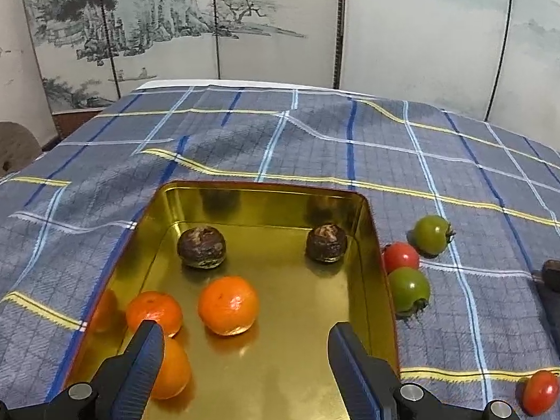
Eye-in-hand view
Which of the orange at pixel (229,307) or the round grey stone disc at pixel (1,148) has the larger y coordinate if y increases downward in the image?
A: the orange
B: the round grey stone disc
A
To reach the round grey stone disc starting at the orange at pixel (229,307), which would be the wrong way to move in the image, left or right?
A: right
B: left
A
Starting at the orange at pixel (229,307) and applying the offset to the round grey stone disc twice, on which side of the round grey stone disc do you land, left or right?
A: left
B: right
A
Would the round grey stone disc need a longer hook than the orange at pixel (229,307) to pull it in to the camera?
A: no
B: yes
B
